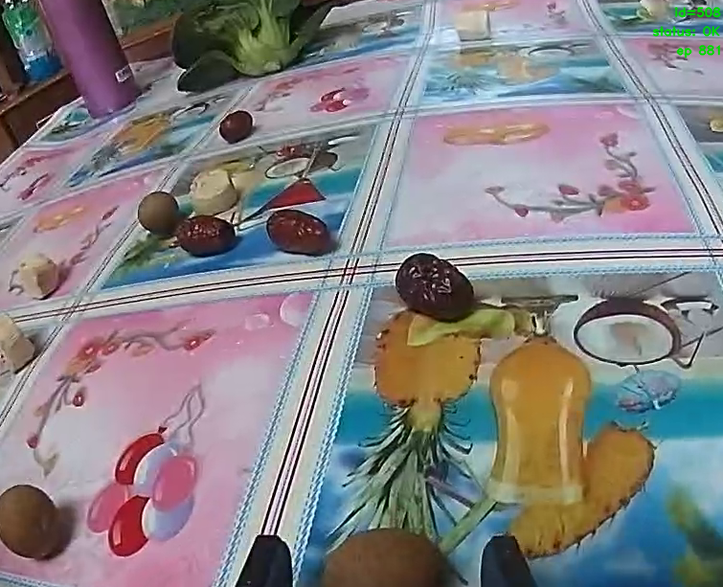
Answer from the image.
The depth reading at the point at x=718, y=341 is 15 centimetres.
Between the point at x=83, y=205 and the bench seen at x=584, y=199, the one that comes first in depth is the bench seen at x=584, y=199.
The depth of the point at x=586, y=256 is 20 centimetres.
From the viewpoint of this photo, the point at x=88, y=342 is 24 centimetres away.
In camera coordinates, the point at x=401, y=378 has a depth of 17 centimetres.
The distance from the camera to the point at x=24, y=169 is 52 centimetres.
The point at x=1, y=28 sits 133 centimetres from the camera.
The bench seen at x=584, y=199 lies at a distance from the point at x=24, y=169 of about 53 centimetres.
